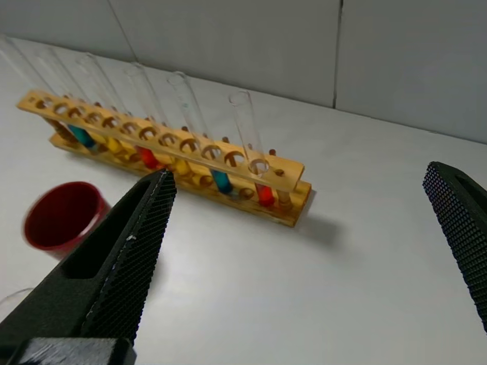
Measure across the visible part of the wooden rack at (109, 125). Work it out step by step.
Physical size ≈ 41.8 cm
Edges: (19, 102), (307, 199)
Apparent size = √((307 - 19)² + (199 - 102)²) = 304 px
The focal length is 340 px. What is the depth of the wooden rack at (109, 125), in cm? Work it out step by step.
Depth = focal length × physical size / apparent size = 340 × 41.8 / 304 = 46.7 cm
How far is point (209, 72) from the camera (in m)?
0.581
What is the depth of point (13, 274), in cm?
40.8
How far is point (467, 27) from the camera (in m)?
0.357
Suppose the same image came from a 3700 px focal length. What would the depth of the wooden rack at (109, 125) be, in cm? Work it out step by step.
Depth = focal length × physical size / apparent size = 3700 × 41.8 / 304 = 508.8 cm
